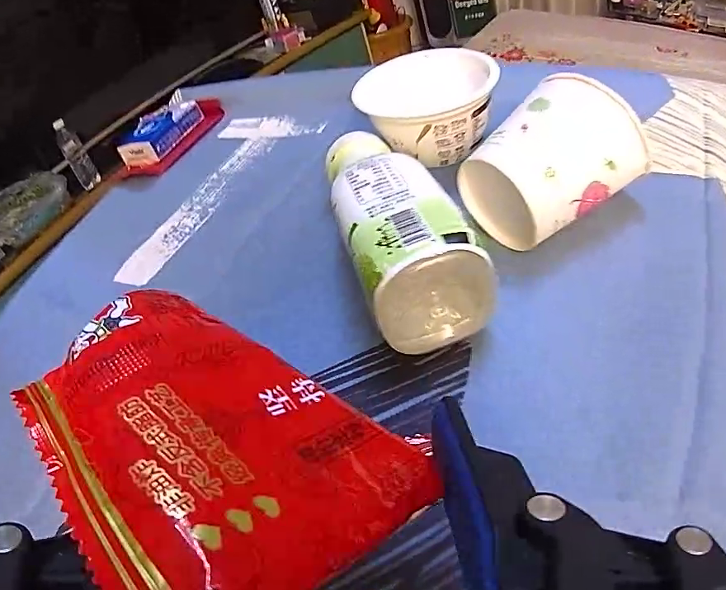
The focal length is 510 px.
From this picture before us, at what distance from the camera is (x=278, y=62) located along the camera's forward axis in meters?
1.688

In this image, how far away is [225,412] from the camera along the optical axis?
9.3 cm

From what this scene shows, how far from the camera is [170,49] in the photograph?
1623 mm

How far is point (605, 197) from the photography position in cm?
23.7

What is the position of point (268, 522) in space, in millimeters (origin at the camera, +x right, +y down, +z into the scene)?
(-15, 37, 75)

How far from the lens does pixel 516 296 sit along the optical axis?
22.9cm

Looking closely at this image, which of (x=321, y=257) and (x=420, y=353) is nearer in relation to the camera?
(x=420, y=353)

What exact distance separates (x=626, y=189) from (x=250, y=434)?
257mm

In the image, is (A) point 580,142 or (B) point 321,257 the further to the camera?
(B) point 321,257

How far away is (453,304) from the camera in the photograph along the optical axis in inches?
7.98

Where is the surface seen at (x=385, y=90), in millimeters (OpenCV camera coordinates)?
(16, -135, 316)

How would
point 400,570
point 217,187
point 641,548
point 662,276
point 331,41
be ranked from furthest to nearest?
point 331,41 → point 217,187 → point 662,276 → point 400,570 → point 641,548

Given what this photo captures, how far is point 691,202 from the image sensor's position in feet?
0.784

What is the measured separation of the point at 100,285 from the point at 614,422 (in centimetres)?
32.7

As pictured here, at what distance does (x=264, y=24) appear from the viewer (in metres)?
1.846

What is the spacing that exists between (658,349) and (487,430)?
83 mm

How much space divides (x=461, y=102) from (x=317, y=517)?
251 mm

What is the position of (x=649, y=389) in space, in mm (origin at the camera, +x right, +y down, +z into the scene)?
(116, 38, 179)

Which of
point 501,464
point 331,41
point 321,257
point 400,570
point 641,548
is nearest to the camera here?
point 641,548

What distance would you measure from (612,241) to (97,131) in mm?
1713

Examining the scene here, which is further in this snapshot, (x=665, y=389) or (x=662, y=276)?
(x=662, y=276)

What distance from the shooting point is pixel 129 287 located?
0.315 m

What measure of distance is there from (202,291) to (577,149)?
0.221 metres
